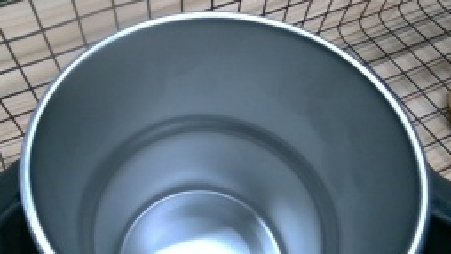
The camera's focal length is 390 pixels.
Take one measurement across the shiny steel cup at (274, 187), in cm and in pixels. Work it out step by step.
Physical size ≈ 6.8 cm
Edges: (20, 178), (426, 193)
Size in the image = √((426 - 20)² + (193 - 178)²) = 406 px
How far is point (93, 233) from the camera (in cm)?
9.8
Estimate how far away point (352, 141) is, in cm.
8.5
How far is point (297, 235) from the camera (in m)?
0.11
